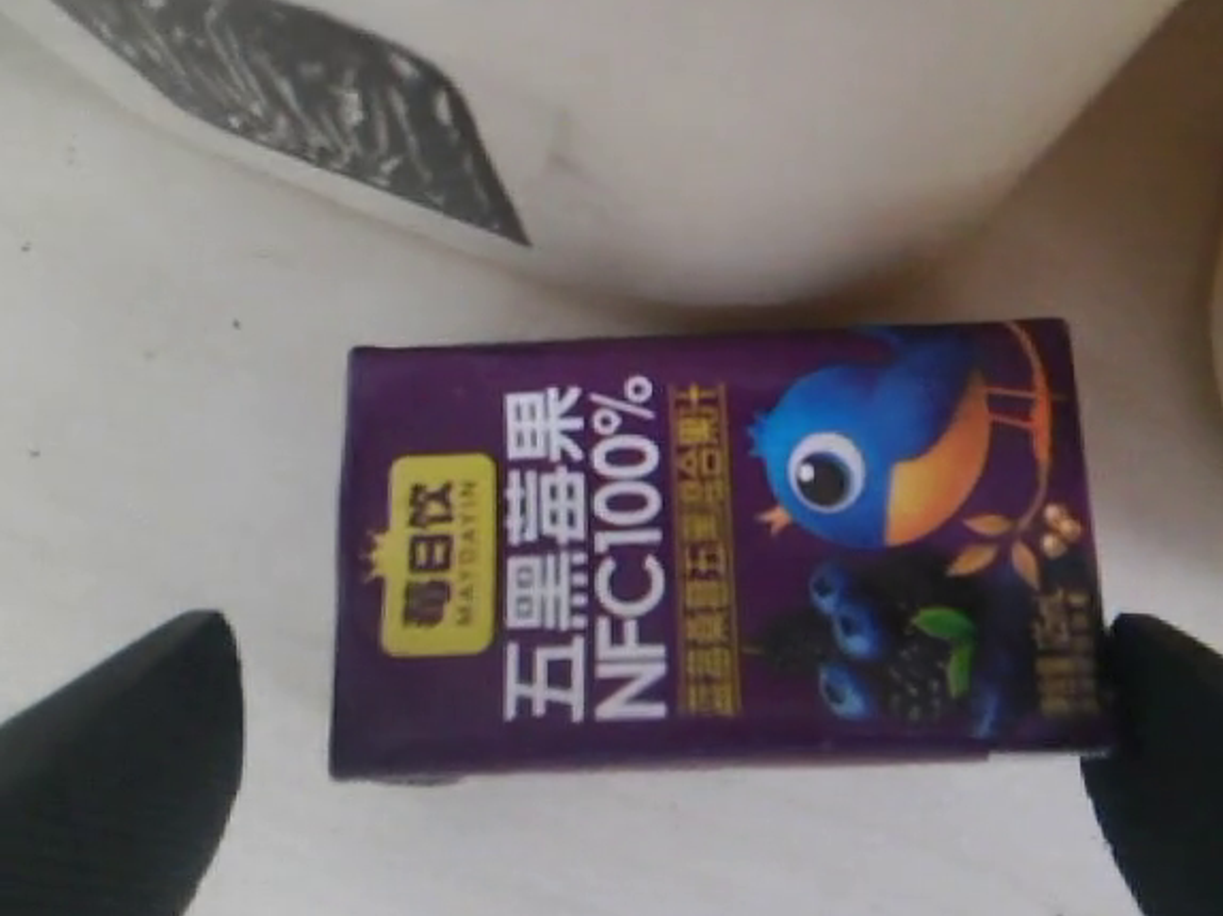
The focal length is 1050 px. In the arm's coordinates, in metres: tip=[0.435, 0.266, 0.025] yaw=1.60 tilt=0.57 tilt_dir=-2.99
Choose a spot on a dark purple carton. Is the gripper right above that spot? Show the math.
Dark purple carton: at (702, 554)
Going straight down, the gripper lands at: (674, 682)
Offset right in the picture ≈ 0.003 m
Offset up in the picture ≈ 0.014 m
Picture right, in the arm's axes = (cos(yaw), sin(yaw)) = (cos(1.60), sin(1.60)) = (-0.029, 1.000)
Picture up, in the arm's axes = (-sin(yaw), cos(yaw)) = (-1.000, -0.029)
Move = offset right × picture right + offset up × picture up = 0.003 × (-0.029, 1.000) + 0.014 × (-1.000, -0.029) = (-0.014, 0.003) m
Goal = tip + move = (0.435, 0.266) + (-0.014, 0.003) = (0.421, 0.269) m
Length of the move = √((-0.014)² + 0.003²) = 0.014 m
Lined up (within 0.02 m)? 0.014 < 0.02, so yes
